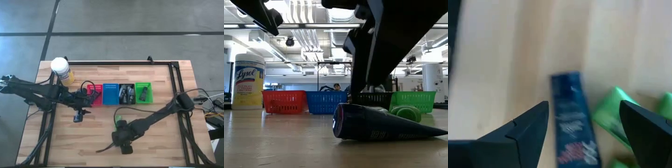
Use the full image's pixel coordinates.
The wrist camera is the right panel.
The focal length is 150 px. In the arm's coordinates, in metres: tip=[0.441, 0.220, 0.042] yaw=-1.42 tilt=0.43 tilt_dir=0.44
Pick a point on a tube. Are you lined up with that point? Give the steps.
Tube: at (571, 122)
Spot straight below the gripper: (589, 105)
Gap right in the picture ≈ -0.014 m
Gap up in the picture ≈ -0.014 m
Picture right, in the arm's axes = (cos(yaw), sin(yaw)) = (cos(-1.42), sin(-1.42)) = (0.150, -0.989)
Picture up, in the arm's axes = (-sin(yaw), cos(yaw)) = (0.989, 0.150)
Move = gap right · picture right + gap up · picture up = -0.014 · (0.150, -0.989) + (-0.014) · (0.989, 0.150) = (-0.016, 0.012) m
Goal = tip + move = (0.441, 0.220) + (-0.016, 0.012) = (0.425, 0.232) m
Length of the move = √((-0.016)² + 0.012²) = 0.02000 m
Lined up (within 0.02 m)? 0.02000 ≥ 0.02, so no
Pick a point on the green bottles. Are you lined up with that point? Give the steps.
Green bottles: at (611, 112)
Spot straight below the gripper: (589, 105)
Gap right in the picture ≈ 0.019 m
Gap up in the picture ≈ -0.005 m
Picture right, in the arm's axes = (cos(yaw), sin(yaw)) = (cos(-1.42), sin(-1.42)) = (0.150, -0.989)
Picture up, in the arm's axes = (-sin(yaw), cos(yaw)) = (0.989, 0.150)
Move = gap right · picture right + gap up · picture up = 0.019 · (0.150, -0.989) + (-0.005) · (0.989, 0.150) = (-0.002, -0.020) m
Goal = tip + move = (0.441, 0.220) + (-0.002, -0.020) = (0.439, 0.200) m
Length of the move = √((-0.002)² + (-0.020)²) = 0.02010 m
Lined up (within 0.02 m)? 0.02010 ≥ 0.02, so no
